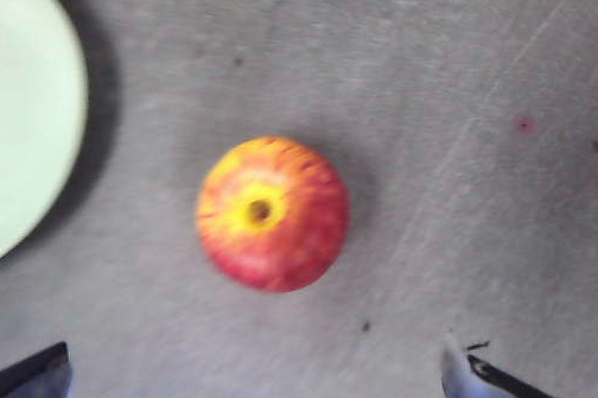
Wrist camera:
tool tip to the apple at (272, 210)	10.8 centimetres.
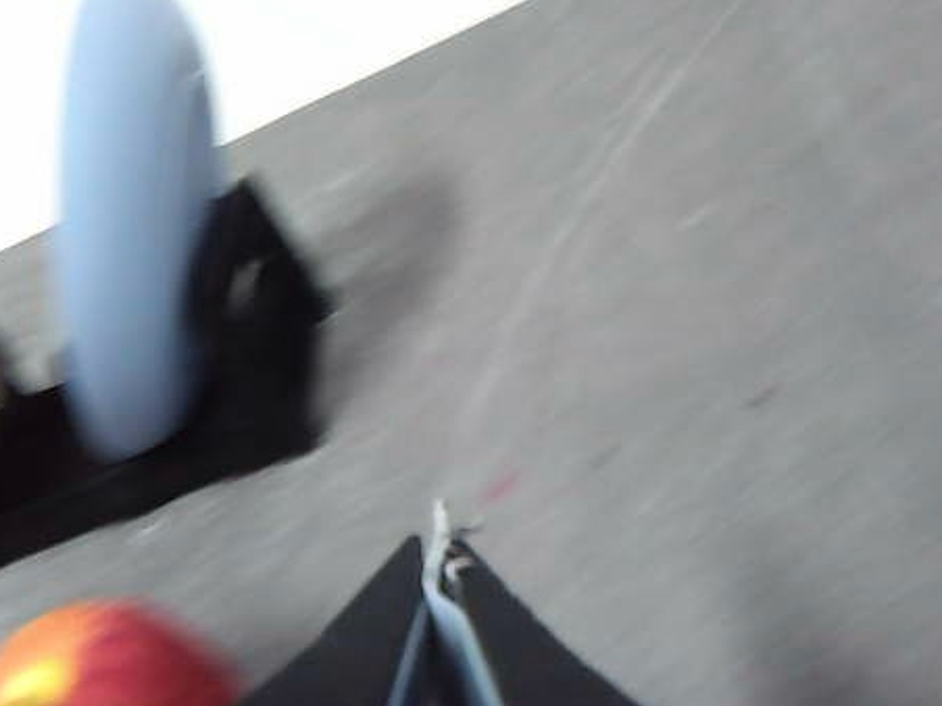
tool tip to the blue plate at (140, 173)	21.5 centimetres.
